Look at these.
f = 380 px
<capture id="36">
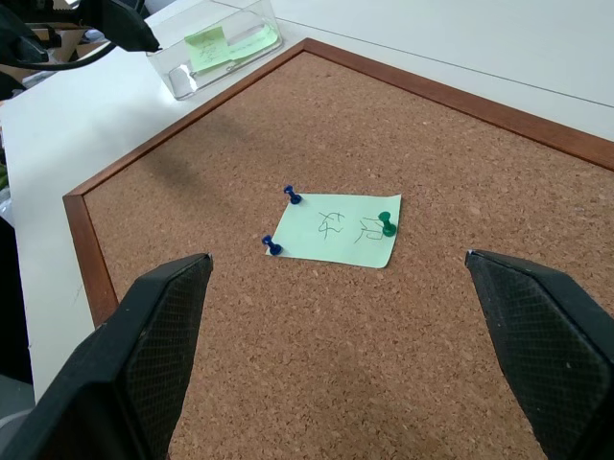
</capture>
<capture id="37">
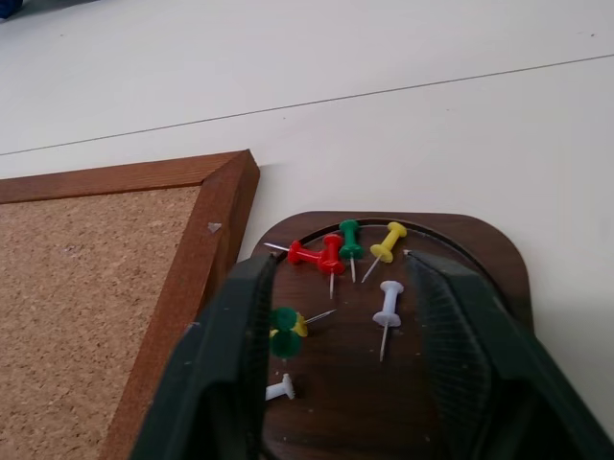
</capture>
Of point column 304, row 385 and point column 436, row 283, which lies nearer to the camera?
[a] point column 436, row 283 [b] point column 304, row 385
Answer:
a
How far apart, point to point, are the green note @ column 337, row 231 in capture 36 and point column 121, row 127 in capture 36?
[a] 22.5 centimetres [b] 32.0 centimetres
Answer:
b
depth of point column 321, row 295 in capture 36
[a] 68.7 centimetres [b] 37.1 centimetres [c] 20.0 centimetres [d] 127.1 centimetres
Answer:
c
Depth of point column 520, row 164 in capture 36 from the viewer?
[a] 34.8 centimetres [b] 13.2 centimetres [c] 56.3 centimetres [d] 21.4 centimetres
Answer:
d
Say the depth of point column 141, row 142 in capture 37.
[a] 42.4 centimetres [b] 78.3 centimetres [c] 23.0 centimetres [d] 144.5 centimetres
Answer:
c
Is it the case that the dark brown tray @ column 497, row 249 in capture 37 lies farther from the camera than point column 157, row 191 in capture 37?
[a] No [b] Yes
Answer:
a
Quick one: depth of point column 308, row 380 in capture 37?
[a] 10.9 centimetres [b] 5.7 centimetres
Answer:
a
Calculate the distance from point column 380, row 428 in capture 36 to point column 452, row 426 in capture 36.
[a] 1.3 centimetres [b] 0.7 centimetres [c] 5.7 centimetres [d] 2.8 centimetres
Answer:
d
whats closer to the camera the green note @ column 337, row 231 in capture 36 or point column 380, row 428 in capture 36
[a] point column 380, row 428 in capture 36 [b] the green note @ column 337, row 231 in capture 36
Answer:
a
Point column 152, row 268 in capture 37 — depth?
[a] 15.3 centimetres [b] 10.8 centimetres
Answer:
a
